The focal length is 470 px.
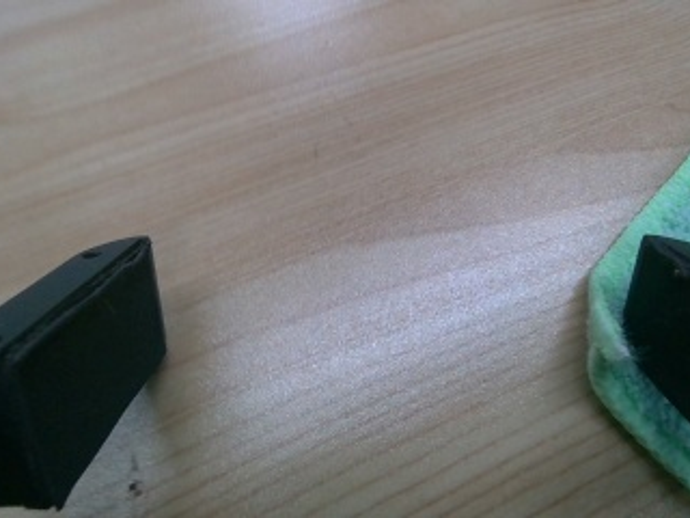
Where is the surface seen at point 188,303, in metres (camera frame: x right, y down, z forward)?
(-0.034, 0.010, 0.102)

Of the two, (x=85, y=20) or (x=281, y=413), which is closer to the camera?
(x=281, y=413)

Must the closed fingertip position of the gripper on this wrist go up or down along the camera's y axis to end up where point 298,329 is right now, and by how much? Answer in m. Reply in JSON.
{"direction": "down", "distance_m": 0.019}

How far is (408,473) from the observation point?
87mm

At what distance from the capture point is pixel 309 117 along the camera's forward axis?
12.1 centimetres

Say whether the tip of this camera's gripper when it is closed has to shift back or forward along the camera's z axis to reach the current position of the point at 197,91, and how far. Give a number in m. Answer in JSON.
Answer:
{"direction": "forward", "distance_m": 0.018}

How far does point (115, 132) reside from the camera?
12.1 cm

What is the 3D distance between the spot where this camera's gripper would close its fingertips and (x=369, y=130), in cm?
3.0

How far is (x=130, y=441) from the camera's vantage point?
9.1 centimetres

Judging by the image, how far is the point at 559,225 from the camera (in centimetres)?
10.6

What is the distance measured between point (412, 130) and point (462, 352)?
0.057m

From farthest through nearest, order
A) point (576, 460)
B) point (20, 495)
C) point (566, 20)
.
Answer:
point (566, 20) → point (576, 460) → point (20, 495)

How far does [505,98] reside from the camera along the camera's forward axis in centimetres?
12.1

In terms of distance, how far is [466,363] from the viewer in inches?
3.72

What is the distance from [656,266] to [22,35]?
16.8 cm

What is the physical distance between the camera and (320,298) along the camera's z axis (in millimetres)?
101

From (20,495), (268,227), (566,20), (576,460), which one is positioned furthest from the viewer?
(566,20)

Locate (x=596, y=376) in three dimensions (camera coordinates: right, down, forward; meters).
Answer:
(0.047, 0.022, 0.086)

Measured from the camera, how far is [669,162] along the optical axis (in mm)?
112

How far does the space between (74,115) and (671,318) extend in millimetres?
141

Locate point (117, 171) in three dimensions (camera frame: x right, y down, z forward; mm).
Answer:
(-55, -21, 116)

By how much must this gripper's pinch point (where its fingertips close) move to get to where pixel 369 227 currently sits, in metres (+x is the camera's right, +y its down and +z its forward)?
(-0.003, -0.003, 0.000)

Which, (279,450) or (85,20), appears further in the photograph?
(85,20)

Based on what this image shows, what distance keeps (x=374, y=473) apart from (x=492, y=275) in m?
0.048

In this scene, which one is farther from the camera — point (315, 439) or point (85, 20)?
point (85, 20)

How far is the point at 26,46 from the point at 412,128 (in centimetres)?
11.1

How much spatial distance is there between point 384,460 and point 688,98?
12.0cm
